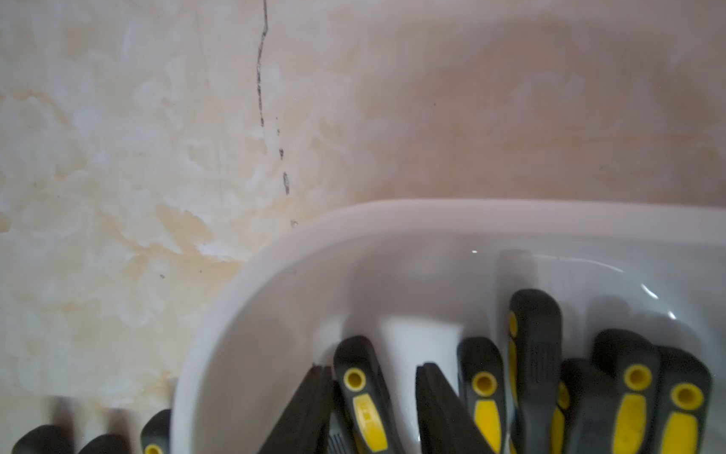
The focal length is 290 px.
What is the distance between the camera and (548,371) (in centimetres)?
9.6

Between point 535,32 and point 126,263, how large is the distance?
0.199m

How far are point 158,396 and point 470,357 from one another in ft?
0.477

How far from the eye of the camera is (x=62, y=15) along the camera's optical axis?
0.444 ft

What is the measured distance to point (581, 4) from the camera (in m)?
0.103

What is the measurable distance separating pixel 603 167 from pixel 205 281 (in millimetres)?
170

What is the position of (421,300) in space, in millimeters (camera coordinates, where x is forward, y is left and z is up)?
(116, -24, -28)

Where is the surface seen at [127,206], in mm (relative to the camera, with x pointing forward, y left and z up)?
(136, 110, 9)

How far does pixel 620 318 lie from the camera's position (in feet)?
0.351

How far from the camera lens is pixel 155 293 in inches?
5.38

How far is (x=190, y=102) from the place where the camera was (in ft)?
0.421

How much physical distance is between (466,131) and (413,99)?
0.079 feet

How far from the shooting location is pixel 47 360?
14.8 cm

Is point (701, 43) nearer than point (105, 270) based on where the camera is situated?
Yes

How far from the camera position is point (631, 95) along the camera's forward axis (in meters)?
0.102

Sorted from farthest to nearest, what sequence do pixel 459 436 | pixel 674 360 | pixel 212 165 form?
1. pixel 212 165
2. pixel 674 360
3. pixel 459 436

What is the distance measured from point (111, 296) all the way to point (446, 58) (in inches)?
7.16

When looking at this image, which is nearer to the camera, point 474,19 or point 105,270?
point 474,19

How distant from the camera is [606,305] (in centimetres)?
10.8

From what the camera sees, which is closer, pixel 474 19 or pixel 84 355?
pixel 474 19

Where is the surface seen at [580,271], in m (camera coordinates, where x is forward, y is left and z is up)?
(0.108, -0.084, -0.016)

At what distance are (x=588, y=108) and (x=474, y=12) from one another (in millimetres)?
55

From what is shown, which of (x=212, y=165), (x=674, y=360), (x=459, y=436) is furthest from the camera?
(x=212, y=165)
